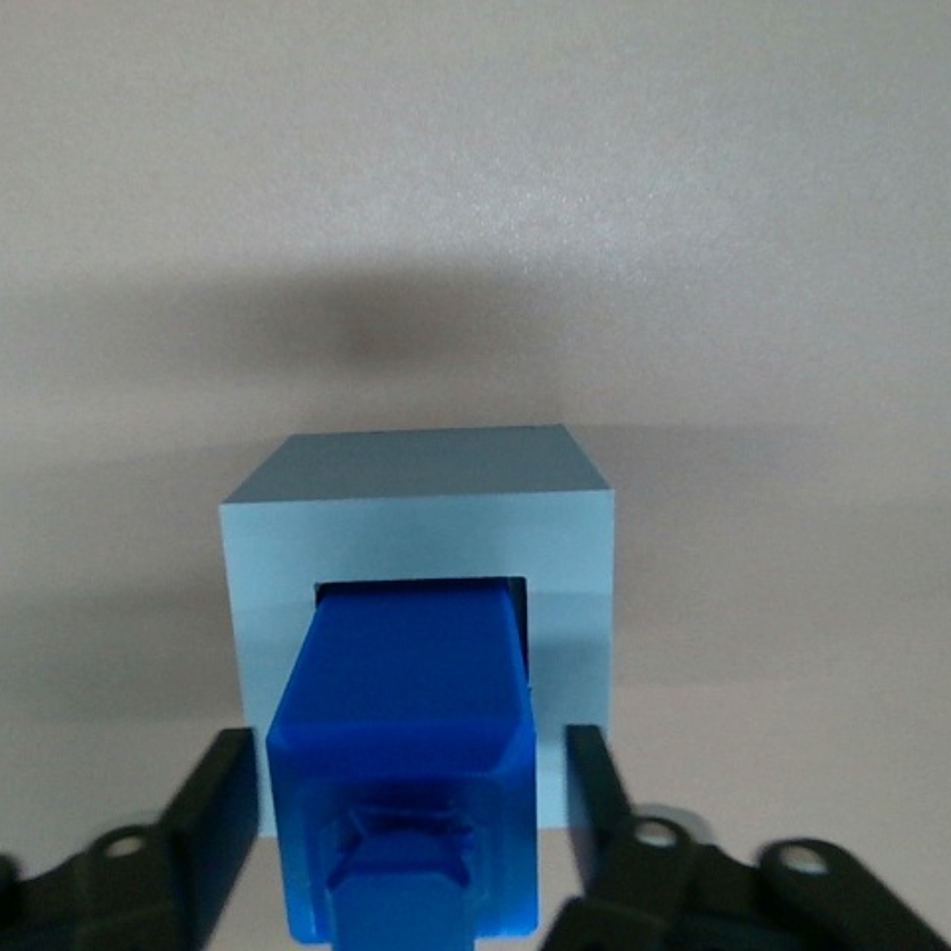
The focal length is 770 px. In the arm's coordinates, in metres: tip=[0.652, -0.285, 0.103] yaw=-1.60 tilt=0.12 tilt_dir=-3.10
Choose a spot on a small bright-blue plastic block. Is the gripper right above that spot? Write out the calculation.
Small bright-blue plastic block: pixel (401, 741)
Spot straight below the gripper: (416, 738)
Error right in the image ≈ -0.001 m
Error up in the image ≈ 0.014 m
Image right, in the arm's axes = (cos(yaw), sin(yaw)) = (cos(-1.60), sin(-1.60)) = (-0.029, -1.000)
Image up, in the arm's axes = (-sin(yaw), cos(yaw)) = (1.000, -0.029)
Move = error right * image right + error up * image up = -0.001 * (-0.029, -1.000) + 0.014 * (1.000, -0.029) = (0.014, 0.001) m
Target = tip + move = (0.652, -0.285) + (0.014, 0.001) = (0.666, -0.284) m
Distance to move = sqrt(0.014^2 + 0.001^2) = 0.014 m
Lined up (within 0.02 m)? 0.014 < 0.02, so yes
